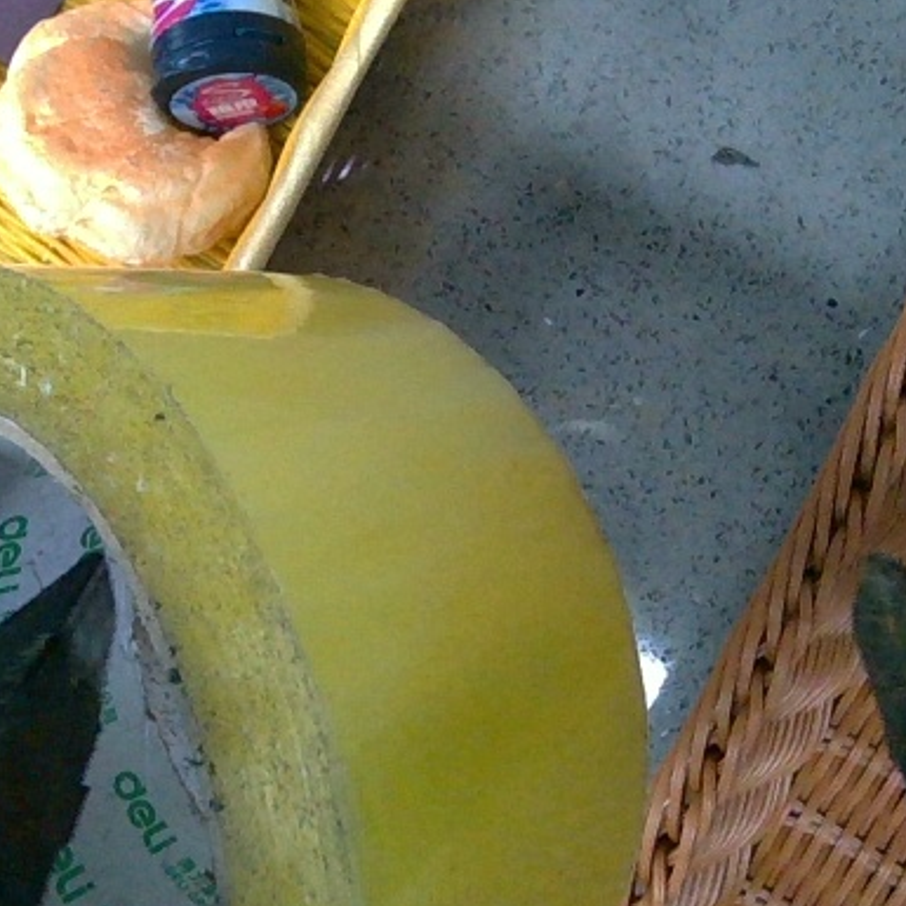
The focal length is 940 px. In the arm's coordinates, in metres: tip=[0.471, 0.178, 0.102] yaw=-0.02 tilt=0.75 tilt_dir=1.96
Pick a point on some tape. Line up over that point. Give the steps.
Tape: at (375, 716)
Spot straight below the gripper: (462, 579)
Gap right in the image ≈ -0.002 m
Gap up in the image ≈ -0.010 m
Image right, in the arm's axes = (cos(yaw), sin(yaw)) = (cos(-0.02), sin(-0.02)) = (1.000, -0.020)
Image up, in the arm's axes = (-sin(yaw), cos(yaw)) = (0.020, 1.000)
Move = gap right * image right + gap up * image up = -0.002 * (1.000, -0.020) + (-0.010) * (0.020, 1.000) = (-0.002, -0.010) m
New position = tip + move = (0.471, 0.178) + (-0.002, -0.010) = (0.469, 0.168) m
Length of the move = sqrt((-0.002)^2 + (-0.010)^2) = 0.010 m
Lined up already (within 0.02 m)? 0.010 < 0.02, so yes
